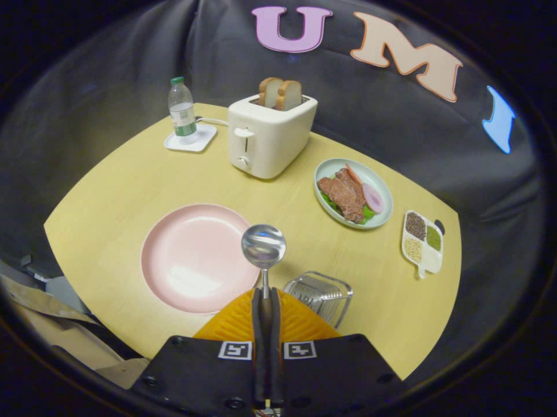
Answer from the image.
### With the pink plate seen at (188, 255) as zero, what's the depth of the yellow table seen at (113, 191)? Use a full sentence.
The depth of the yellow table seen at (113, 191) exceeds that of the pink plate seen at (188, 255) by 57 mm.

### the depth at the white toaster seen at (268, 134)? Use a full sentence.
In camera coordinates, the white toaster seen at (268, 134) has a depth of 313 mm.

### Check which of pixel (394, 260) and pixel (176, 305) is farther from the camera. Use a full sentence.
Between pixel (176, 305) and pixel (394, 260), the one that lies farther from the camera is pixel (394, 260).

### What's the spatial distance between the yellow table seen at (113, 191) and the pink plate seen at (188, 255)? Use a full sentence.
Taking depth into account, the yellow table seen at (113, 191) and the pink plate seen at (188, 255) are 319 mm apart.

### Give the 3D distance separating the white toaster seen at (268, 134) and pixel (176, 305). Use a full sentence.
Pixel (176, 305) lies at a distance from the white toaster seen at (268, 134) of about 363 mm.

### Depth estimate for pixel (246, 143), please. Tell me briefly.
Pixel (246, 143) lies at roughly 349 mm from the camera.

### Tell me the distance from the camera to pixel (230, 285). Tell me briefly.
The picture puts pixel (230, 285) at a depth of 277 mm.

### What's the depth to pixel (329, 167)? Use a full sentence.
The estimated depth of pixel (329, 167) from the camera is 459 mm.

